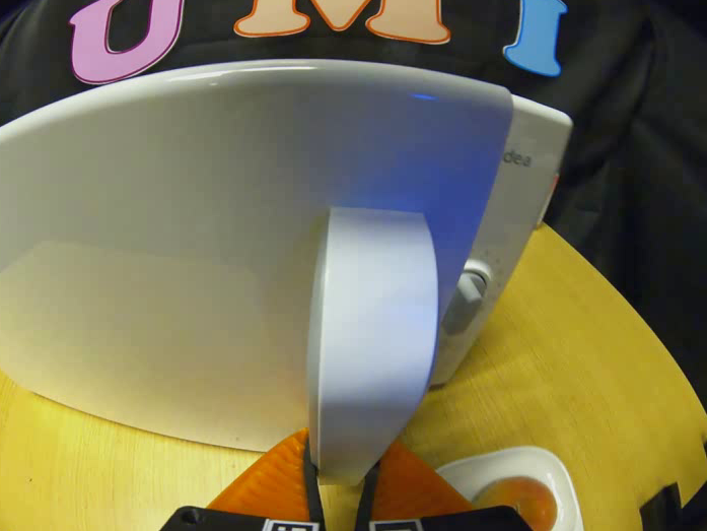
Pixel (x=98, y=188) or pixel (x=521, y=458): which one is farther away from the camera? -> Pixel (x=521, y=458)
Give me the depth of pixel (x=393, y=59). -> 433 mm
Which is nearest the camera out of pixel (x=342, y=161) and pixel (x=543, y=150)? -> Pixel (x=342, y=161)
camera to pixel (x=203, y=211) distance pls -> 76 mm
